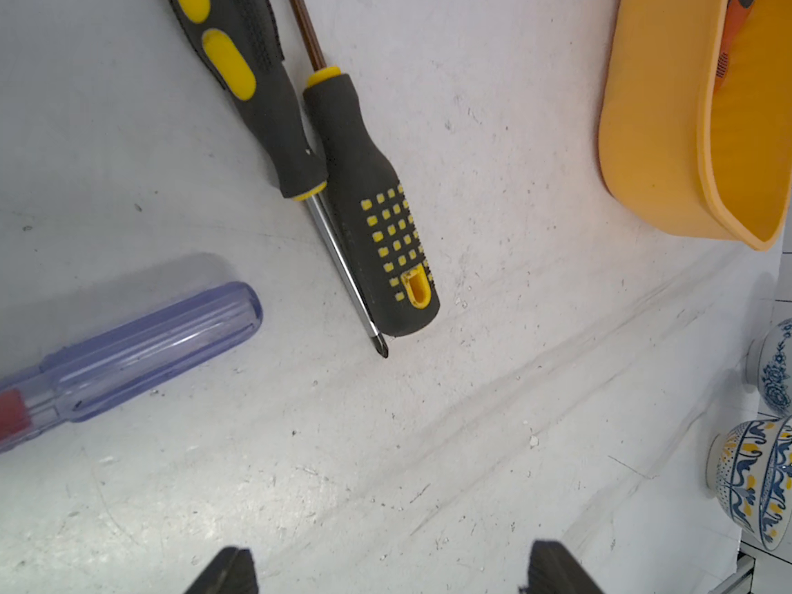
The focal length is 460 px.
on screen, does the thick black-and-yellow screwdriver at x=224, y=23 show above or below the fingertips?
above
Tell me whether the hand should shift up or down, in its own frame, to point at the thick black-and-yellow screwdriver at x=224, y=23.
up
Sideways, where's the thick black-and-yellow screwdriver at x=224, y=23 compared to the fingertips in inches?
left by 1.6
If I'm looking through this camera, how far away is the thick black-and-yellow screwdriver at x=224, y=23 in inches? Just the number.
5.0
